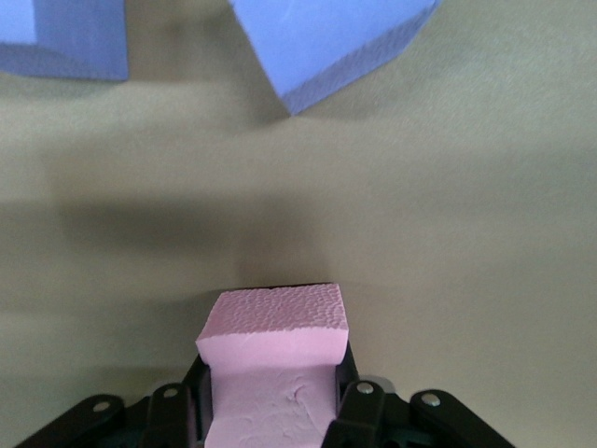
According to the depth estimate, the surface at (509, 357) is 20 cm from the camera.
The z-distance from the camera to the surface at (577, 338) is 19 cm.
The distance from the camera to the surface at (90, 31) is 15 cm.
